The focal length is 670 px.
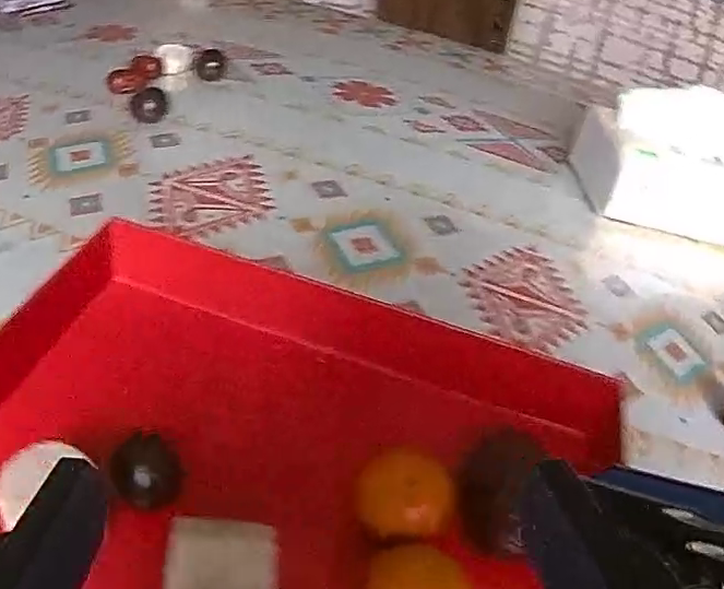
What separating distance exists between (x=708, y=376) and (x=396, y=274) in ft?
0.60

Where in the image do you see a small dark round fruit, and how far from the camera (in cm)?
[145, 470], 20.1 cm

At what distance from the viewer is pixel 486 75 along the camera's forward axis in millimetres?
627

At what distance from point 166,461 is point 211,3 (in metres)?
0.59

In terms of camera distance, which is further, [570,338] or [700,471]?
[570,338]

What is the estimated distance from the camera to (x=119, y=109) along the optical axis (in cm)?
43.5

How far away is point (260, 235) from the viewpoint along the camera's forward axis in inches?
13.83

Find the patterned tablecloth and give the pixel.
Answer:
(209, 164)

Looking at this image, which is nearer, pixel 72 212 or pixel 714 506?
pixel 714 506

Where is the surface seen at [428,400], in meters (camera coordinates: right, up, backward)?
(0.028, -0.044, -0.277)

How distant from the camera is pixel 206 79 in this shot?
0.49 metres

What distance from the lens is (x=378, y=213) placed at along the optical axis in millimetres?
390

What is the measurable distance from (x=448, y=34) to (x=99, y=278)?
738 millimetres

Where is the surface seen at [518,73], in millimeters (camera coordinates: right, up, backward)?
(164, 227, -659)

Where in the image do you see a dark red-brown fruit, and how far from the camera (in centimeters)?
[495,492], 22.0 centimeters

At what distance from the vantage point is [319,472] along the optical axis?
0.784 ft

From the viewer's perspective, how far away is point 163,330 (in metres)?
0.28

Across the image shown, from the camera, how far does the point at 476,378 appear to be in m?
0.28

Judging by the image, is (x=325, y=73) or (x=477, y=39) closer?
(x=325, y=73)

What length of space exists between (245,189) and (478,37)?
2.082ft
